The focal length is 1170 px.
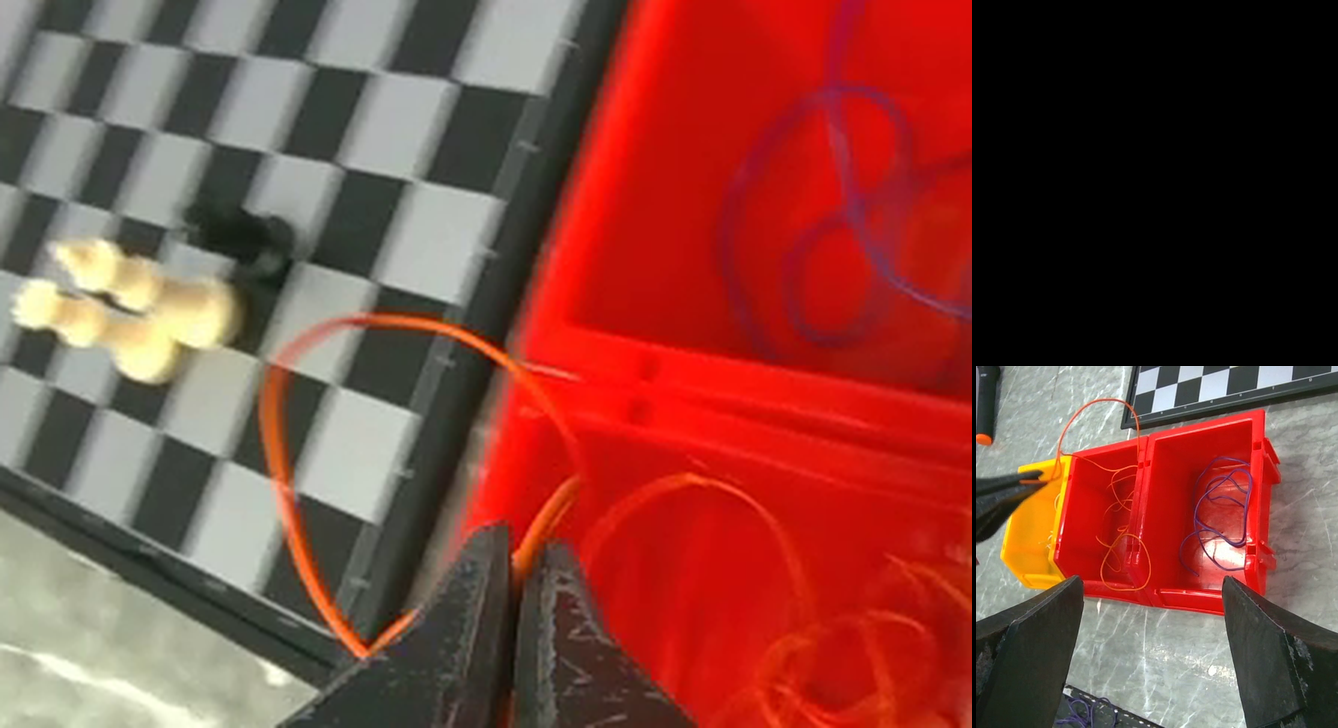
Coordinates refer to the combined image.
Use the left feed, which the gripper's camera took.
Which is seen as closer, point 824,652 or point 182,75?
point 824,652

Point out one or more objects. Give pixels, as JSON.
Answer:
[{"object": "thin orange cable", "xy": [289, 521]}]

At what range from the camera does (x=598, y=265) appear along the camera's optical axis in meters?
0.271

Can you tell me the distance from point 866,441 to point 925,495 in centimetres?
1.5

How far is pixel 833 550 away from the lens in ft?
0.950

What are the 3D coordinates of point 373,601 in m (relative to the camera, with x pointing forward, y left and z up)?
(0.346, 0.033, -0.071)

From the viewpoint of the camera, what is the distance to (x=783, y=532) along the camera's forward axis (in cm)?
29.6

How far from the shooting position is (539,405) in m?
0.262

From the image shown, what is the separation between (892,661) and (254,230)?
0.810 feet

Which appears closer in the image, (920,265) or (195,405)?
(920,265)

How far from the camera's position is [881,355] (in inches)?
11.75

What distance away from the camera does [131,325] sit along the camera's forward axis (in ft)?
1.356

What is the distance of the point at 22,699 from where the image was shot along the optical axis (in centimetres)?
45.2

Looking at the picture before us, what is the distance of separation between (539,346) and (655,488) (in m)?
0.059

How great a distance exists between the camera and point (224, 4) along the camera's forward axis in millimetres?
475

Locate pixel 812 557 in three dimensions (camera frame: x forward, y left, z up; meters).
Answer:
(0.292, -0.084, -0.050)

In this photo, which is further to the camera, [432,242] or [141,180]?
[141,180]

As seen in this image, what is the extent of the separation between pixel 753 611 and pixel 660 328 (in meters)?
0.078
